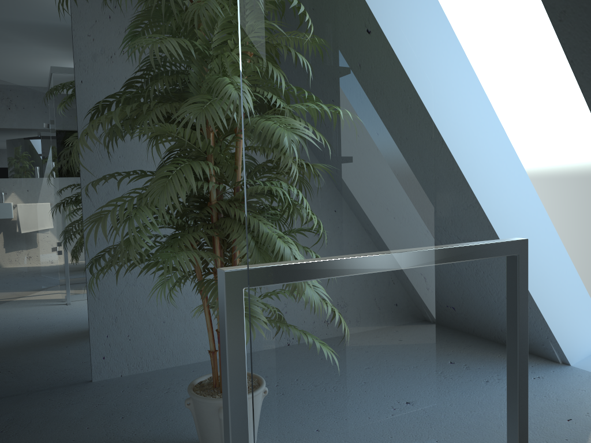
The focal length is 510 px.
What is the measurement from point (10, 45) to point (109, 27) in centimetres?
47

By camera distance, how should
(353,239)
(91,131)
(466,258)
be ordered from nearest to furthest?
1. (353,239)
2. (466,258)
3. (91,131)

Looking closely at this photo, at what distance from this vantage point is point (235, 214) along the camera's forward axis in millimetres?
1800

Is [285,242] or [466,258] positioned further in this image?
[466,258]

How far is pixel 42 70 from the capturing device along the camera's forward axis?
251 centimetres

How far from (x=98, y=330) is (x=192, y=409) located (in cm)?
105

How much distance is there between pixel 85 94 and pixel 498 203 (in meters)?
2.32

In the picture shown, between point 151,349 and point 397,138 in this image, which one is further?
point 151,349

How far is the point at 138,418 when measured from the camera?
2215mm

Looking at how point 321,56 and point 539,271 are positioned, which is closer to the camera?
point 321,56

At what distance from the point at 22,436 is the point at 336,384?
6.32ft

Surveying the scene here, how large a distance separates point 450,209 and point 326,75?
0.28m

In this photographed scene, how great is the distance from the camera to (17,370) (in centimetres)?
251

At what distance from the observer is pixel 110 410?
230 cm

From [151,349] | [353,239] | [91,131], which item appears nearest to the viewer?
[353,239]

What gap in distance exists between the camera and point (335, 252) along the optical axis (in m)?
0.68

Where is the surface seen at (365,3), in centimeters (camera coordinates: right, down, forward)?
(9, -29, 69)

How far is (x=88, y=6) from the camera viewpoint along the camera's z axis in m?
2.57

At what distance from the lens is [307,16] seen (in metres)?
0.65

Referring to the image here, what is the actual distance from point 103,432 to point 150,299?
0.82 metres

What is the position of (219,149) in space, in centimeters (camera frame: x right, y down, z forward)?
(-26, -24, 171)

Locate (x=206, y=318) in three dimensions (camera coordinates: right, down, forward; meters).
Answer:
(-0.32, 0.35, 1.86)

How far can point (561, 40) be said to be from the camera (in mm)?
876
